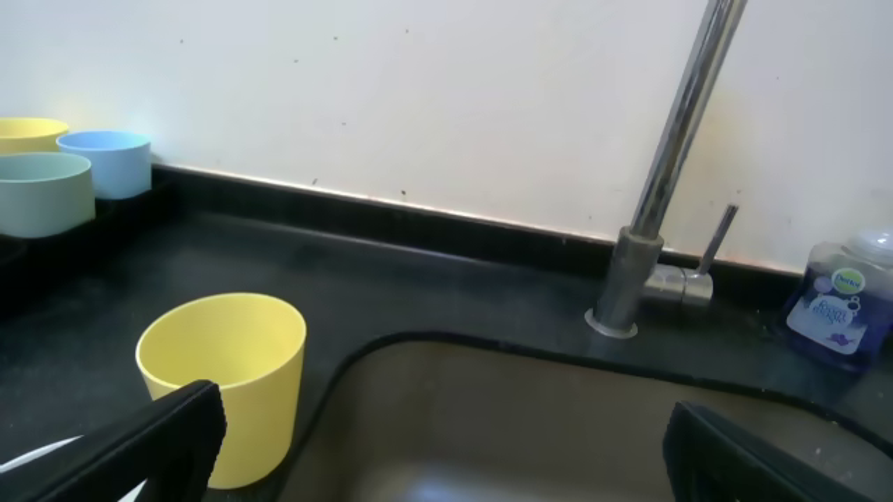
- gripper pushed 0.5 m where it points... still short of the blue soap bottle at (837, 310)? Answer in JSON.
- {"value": false}
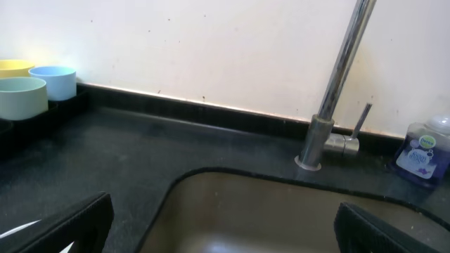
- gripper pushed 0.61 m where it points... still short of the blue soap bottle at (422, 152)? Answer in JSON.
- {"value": false}
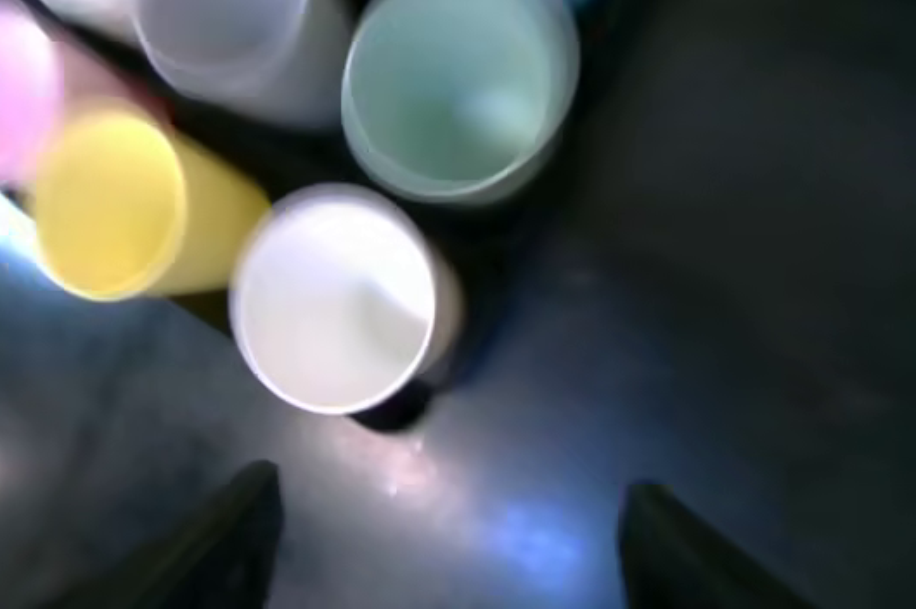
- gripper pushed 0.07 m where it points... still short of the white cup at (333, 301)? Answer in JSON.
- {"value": true}
